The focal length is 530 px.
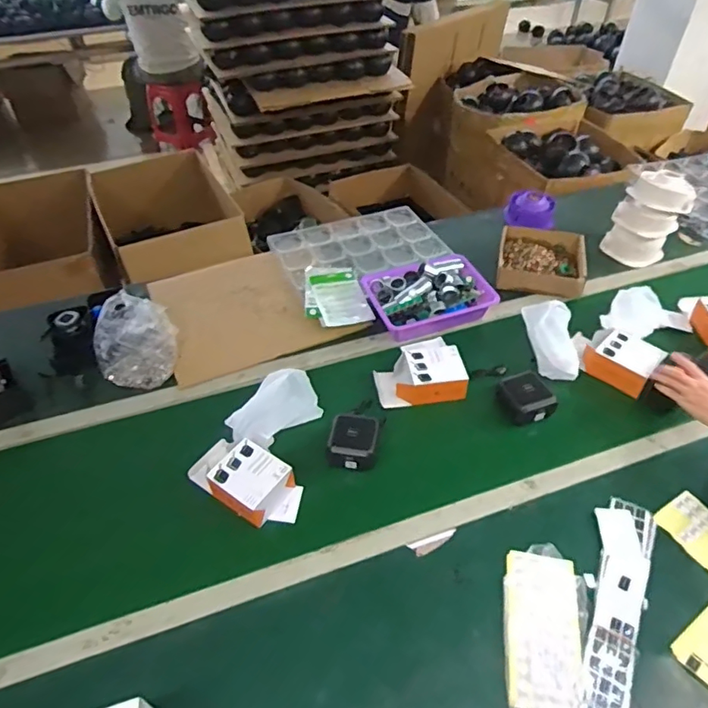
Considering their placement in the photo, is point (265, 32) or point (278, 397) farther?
point (265, 32)

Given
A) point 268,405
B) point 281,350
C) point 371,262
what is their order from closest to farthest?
point 268,405 → point 281,350 → point 371,262

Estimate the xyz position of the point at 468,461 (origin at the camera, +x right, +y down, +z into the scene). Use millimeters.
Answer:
(219, 204, 1002)

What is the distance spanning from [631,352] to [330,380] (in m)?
0.638

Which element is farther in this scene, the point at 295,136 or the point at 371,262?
the point at 295,136

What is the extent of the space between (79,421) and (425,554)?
74.2 cm

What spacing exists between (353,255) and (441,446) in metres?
0.630

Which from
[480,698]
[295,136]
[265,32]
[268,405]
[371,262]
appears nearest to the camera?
[480,698]

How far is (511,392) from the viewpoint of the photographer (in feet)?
3.534

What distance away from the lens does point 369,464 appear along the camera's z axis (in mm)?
984

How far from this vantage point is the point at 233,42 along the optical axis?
2.429m

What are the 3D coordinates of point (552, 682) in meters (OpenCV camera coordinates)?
(0.274, 0.453, 0.725)

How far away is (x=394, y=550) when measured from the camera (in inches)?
33.66

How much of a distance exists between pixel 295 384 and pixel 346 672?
0.513 meters

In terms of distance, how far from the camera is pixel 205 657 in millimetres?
772

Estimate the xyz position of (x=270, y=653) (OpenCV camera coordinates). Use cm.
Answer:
(-11.9, 43.1, 75.6)

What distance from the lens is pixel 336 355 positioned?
1221 mm

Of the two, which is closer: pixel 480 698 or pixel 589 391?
pixel 480 698

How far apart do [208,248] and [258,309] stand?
521 mm

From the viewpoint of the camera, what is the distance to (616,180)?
1.919m

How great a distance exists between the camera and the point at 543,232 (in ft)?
4.988

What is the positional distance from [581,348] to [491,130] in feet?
4.915

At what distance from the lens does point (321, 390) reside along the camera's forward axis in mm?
1098
